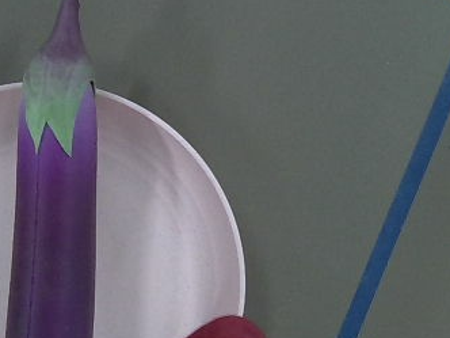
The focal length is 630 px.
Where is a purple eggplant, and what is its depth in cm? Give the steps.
Position in the image: (52, 291)
Opposite edges: (12, 260), (93, 267)
Apparent size = sqrt((93 - 12)^2 + (267 - 260)^2) = 81 px
Actual size ≈ 3.7 cm
Distance from the camera = focal length * actual size / apparent size = 630 * 3.7 / 81 = 28.8 cm
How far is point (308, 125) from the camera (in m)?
0.342
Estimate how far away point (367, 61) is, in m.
0.343
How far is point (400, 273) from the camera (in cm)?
34.5
